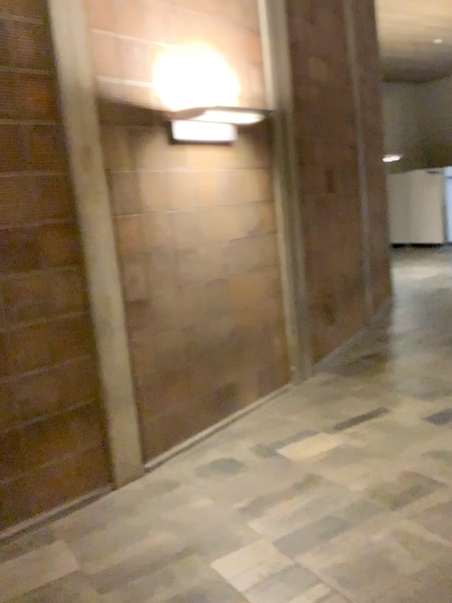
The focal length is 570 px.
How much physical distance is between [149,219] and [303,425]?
1.74 meters

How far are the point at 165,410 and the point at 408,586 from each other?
6.04ft

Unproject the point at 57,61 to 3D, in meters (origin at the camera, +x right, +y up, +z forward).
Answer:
(-0.88, 1.26, 2.96)

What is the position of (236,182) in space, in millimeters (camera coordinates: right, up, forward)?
(81, 874, 4165)

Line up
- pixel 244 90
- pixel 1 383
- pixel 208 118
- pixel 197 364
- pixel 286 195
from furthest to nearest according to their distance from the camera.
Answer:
pixel 286 195, pixel 244 90, pixel 197 364, pixel 208 118, pixel 1 383

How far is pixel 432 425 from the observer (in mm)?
3729

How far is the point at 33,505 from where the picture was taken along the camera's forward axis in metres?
3.00

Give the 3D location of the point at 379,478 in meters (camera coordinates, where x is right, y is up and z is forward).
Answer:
(0.83, -0.96, 3.11)

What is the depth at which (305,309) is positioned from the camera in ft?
16.1

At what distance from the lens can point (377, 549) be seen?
2.51 metres

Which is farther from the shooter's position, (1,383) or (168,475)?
(168,475)

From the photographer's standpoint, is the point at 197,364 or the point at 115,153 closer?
the point at 115,153

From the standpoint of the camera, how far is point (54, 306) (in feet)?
9.92

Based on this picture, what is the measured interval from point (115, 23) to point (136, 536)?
278cm

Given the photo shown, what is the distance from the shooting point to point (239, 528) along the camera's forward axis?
277 centimetres

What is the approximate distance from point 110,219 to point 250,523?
1785mm

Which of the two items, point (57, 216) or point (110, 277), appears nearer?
point (57, 216)

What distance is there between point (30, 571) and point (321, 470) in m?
1.59

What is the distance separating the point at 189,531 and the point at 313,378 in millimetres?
2320

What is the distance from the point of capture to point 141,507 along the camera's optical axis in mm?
3063

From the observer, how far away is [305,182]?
488cm

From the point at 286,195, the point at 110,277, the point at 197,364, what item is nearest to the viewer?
the point at 110,277

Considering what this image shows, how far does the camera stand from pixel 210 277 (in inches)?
156
